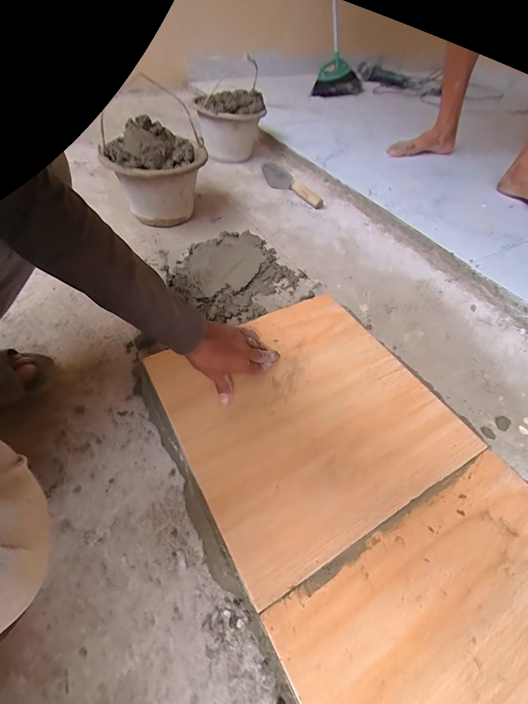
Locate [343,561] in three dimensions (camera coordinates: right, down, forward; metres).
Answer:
(0.094, 0.247, 0.402)

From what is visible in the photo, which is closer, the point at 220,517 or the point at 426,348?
the point at 220,517

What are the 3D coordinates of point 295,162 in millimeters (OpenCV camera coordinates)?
(121, -732, 1322)

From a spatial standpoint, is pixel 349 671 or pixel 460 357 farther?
pixel 460 357

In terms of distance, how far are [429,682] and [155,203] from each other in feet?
3.145

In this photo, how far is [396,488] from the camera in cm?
45.8

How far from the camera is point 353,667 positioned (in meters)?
0.345

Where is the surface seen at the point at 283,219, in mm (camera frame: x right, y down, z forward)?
(58, -401, 1036)

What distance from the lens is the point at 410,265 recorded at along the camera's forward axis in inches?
34.59

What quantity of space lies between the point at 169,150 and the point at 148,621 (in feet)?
3.165

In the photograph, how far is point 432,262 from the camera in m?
0.915

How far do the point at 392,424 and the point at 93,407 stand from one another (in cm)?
48.0

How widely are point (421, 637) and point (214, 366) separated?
38.9 cm

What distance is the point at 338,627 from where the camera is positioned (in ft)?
1.198

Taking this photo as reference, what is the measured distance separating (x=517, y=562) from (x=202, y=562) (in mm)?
383

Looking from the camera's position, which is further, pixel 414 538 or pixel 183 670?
pixel 414 538

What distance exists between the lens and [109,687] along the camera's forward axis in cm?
34.4

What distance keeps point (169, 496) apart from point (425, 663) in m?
0.340

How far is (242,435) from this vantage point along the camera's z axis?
0.510 m

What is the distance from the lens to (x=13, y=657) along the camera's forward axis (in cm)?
35.6

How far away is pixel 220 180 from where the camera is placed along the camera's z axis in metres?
1.168
